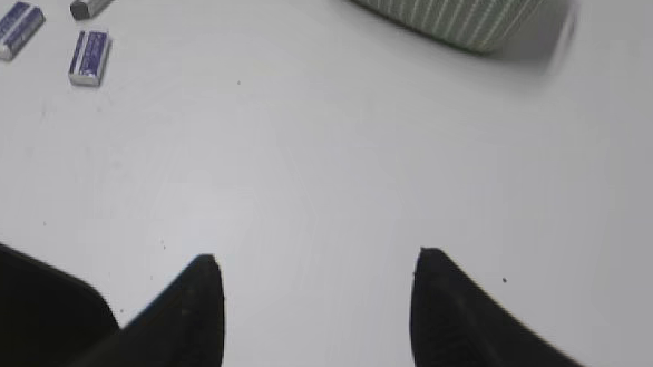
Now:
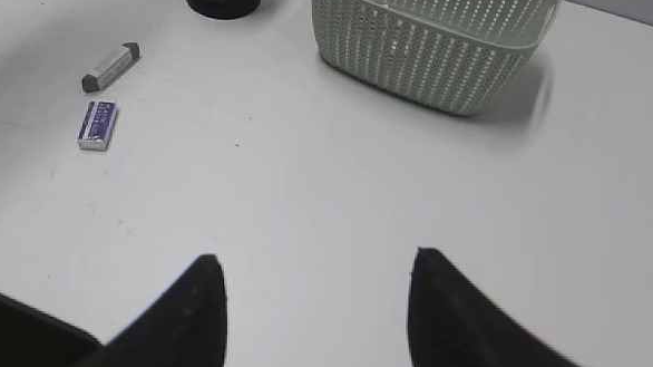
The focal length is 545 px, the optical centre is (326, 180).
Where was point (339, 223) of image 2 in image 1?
[346, 169]
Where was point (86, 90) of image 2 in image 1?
[75, 18]
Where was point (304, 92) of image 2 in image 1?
[311, 22]
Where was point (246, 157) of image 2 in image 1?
[249, 96]
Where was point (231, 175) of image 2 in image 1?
[232, 115]
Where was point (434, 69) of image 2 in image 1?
[453, 1]
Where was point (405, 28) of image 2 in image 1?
out of view
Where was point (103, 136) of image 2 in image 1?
[95, 71]
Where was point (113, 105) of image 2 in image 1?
[104, 35]
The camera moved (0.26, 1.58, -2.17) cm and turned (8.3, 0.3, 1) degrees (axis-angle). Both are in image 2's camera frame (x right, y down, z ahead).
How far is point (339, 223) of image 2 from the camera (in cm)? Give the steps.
In image 1: (346, 169)
Lens distortion: small
With the camera's turn undone = (346, 169) rotated by (-8.3, -0.3, -1) degrees = (344, 248)
Disparity in y = 248 - 223 = 25 px
Pixels from centre = 248 - 180 = 68 px
Depth = (focal length * move down - pixels from centre * move ahead) / disparity = (545 * 1.58 - 68 * (-2.17)) / 25 = (861.1 - (-147.56)) / 25 = 1008.66 / 25 = 40.3 cm
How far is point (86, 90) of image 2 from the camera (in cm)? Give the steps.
In image 1: (75, 18)
Lens distortion: small
With the camera's turn undone = (75, 18) rotated by (-8.3, -0.3, -1) degrees = (77, 105)
Disparity in y = 105 - 90 = 15 px
Pixels from centre = 105 - 180 = -75 px
Depth = (focal length * move down - pixels from centre * move ahead) / disparity = (545 * 1.58 - (-75) * (-2.17)) / 15 = (861.1 - 162.75) / 15 = 698.35 / 15 = 46.6 cm
